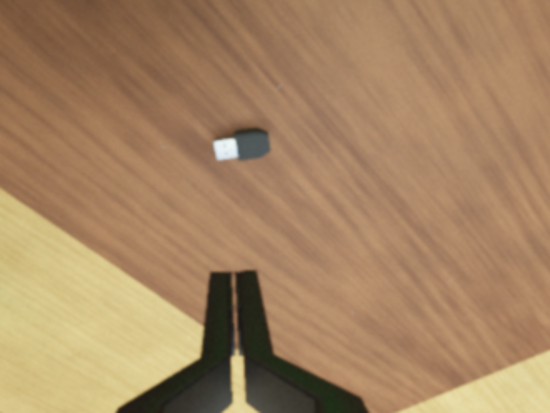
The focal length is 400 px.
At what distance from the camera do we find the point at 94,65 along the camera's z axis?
0.20 m

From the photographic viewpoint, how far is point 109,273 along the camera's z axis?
0.29 meters

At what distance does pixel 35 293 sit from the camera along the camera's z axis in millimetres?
293

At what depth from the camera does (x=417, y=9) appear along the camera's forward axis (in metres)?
0.20

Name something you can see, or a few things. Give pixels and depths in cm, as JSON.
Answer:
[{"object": "USB stick", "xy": [244, 145], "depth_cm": 22.6}]

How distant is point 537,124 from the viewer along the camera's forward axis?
24.8 cm

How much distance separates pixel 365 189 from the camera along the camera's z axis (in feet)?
0.87

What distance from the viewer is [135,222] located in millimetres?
261

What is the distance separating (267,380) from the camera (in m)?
0.11
